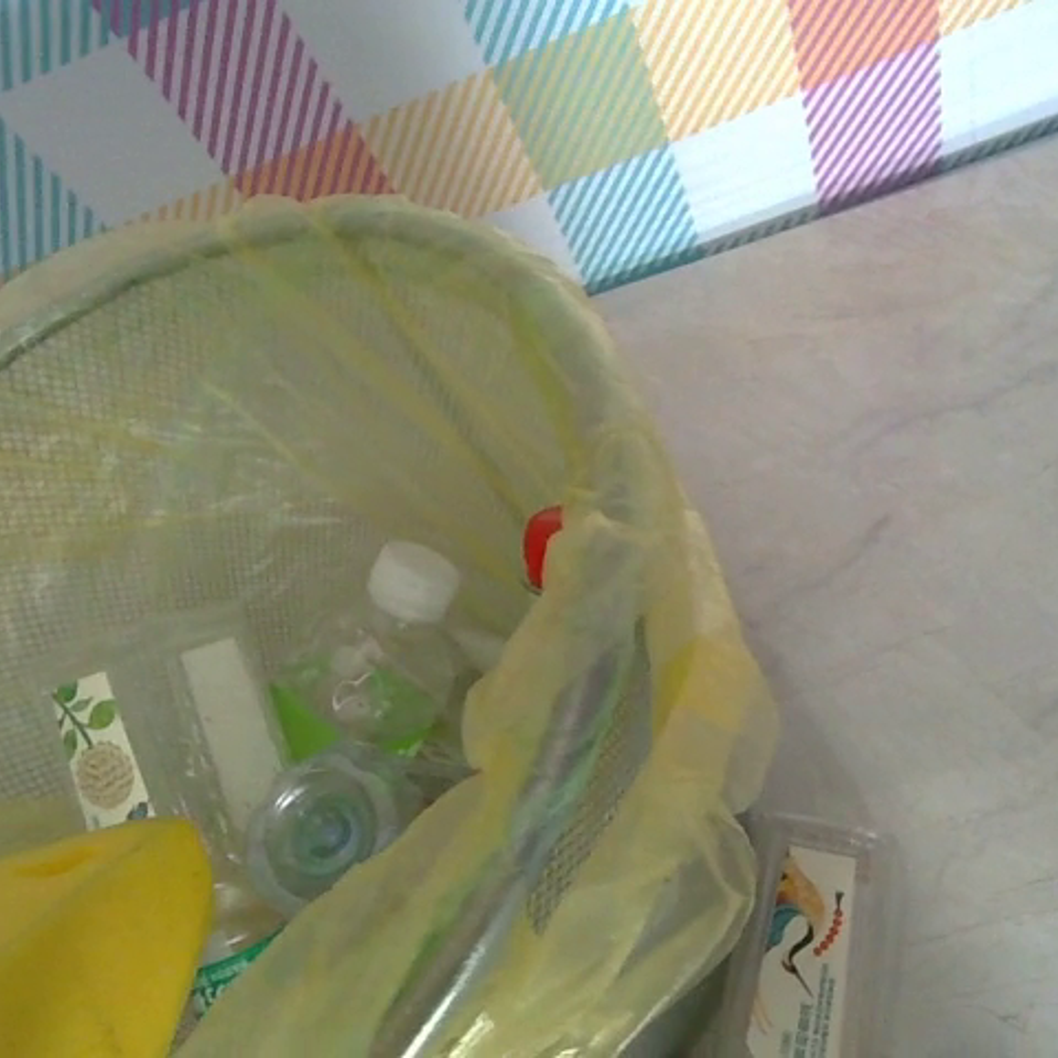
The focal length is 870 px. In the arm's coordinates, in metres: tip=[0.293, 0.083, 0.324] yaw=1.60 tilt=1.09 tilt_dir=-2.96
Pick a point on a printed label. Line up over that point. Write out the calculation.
Printed label: at (799, 1003)
Going straight down, the gripper lands at: (865, 1051)
Error right in the image ≈ -0.017 m
Error up in the image ≈ 0.011 m
Image right, in the arm's axes = (cos(yaw), sin(yaw)) = (cos(1.60), sin(1.60)) = (-0.029, 1.000)
Image up, in the arm's axes = (-sin(yaw), cos(yaw)) = (-1.000, -0.029)
Move = error right * image right + error up * image up = -0.017 * (-0.029, 1.000) + 0.011 * (-1.000, -0.029) = (-0.011, -0.017) m
Target = tip + move = (0.293, 0.083) + (-0.011, -0.017) = (0.282, 0.066) m
Length of the move = sqrt((-0.011)^2 + (-0.017)^2) = 0.02025 m
Lined up to begin with (within 0.02 m)? 0.02025 >= 0.02, so no
